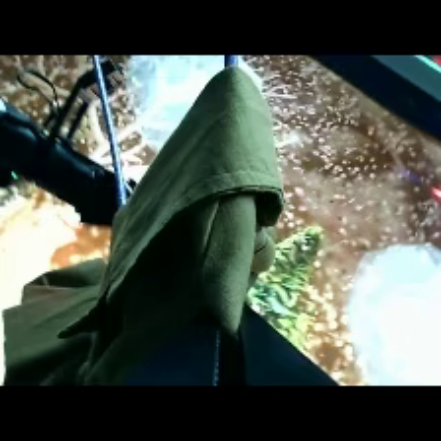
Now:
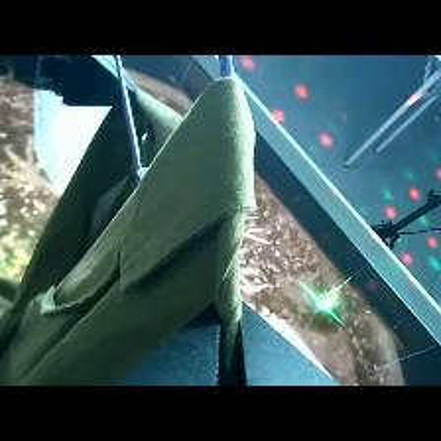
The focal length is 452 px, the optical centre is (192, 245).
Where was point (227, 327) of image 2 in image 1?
on the gripper
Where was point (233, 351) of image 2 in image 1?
on the gripper
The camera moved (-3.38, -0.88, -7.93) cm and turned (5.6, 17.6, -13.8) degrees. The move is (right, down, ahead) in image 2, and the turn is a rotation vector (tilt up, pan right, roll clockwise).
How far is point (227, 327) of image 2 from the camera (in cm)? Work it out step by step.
Same point in image 1: it moves with the camera, so can't triangulate
Depth by eye ≈ 14.1 cm
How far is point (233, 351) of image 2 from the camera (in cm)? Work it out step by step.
Same point in image 1: it moves with the camera, so can't triangulate
Depth by eye ≈ 13.7 cm
